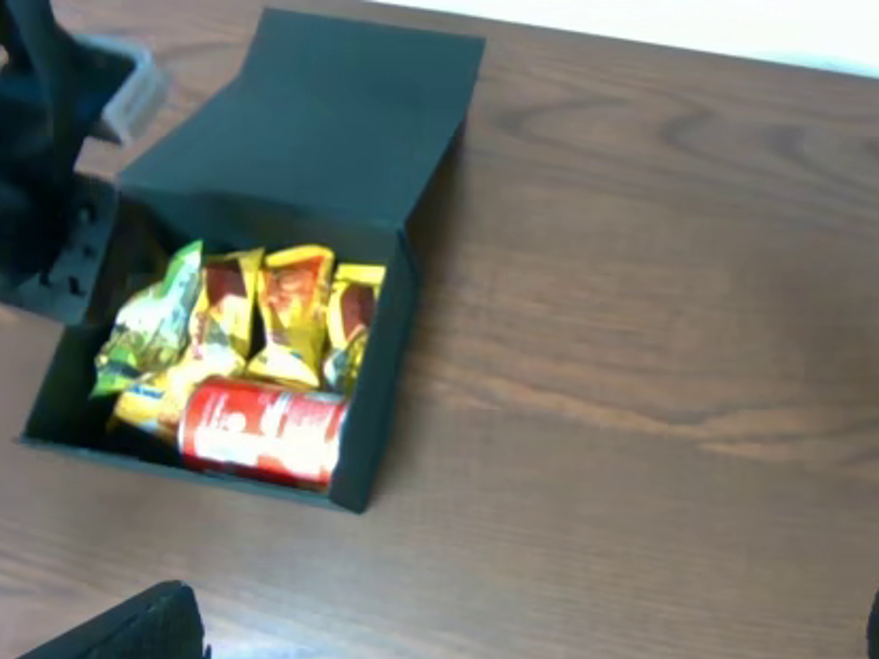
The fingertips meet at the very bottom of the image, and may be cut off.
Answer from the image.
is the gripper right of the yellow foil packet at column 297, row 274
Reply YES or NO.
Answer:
YES
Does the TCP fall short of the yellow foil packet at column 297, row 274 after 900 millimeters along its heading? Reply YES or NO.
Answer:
NO
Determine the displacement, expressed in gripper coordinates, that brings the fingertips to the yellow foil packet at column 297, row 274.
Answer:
163 millimeters left / 63 millimeters down / 403 millimeters forward
